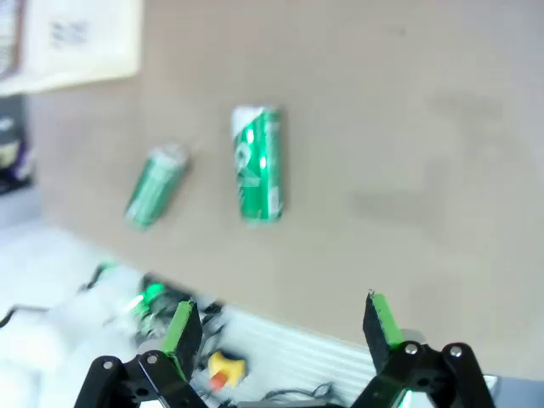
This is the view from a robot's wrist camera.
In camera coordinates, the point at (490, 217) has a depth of 11.2 inches.
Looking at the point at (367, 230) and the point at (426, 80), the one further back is the point at (367, 230).
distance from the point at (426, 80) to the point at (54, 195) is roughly 29.3 inches
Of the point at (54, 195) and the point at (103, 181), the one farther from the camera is the point at (54, 195).
